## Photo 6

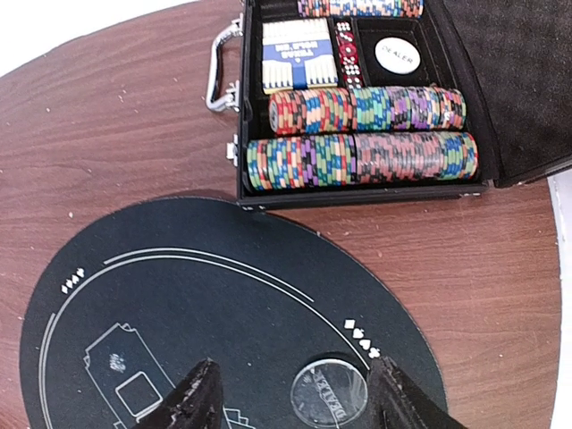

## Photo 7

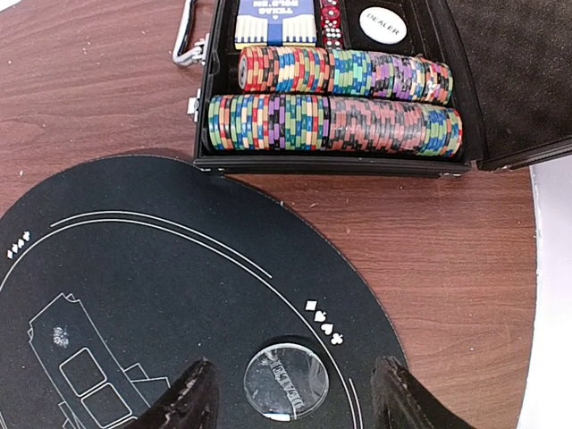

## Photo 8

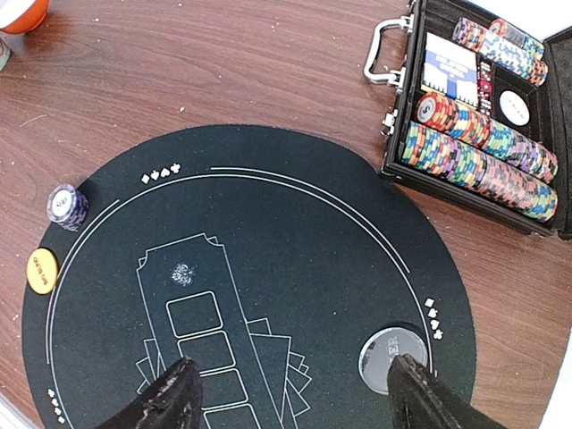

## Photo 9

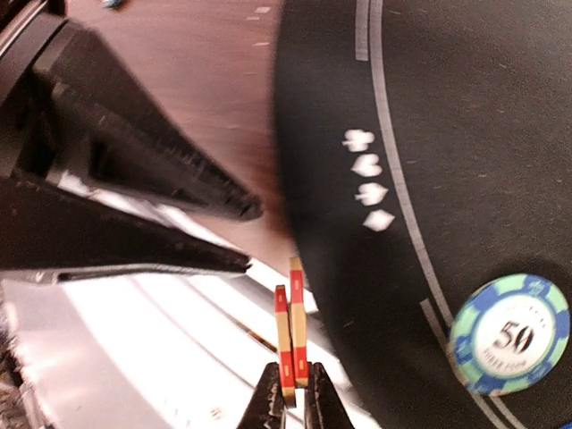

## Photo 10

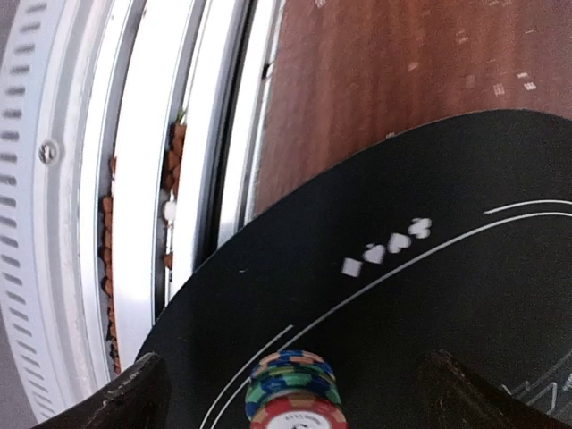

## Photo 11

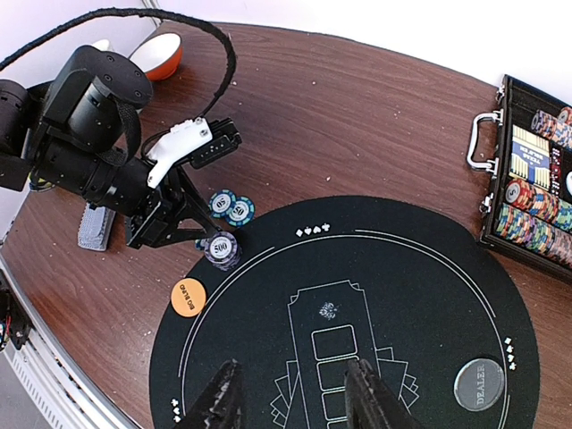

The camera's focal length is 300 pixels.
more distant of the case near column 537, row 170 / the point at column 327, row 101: The point at column 327, row 101
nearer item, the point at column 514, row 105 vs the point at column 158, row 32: The point at column 514, row 105
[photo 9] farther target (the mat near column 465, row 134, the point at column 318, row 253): The point at column 318, row 253
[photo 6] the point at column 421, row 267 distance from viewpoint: 9.2 in
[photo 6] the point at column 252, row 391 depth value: 8.7 in
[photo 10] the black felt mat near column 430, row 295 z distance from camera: 4.8 in
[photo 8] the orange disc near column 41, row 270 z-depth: 9.6 in
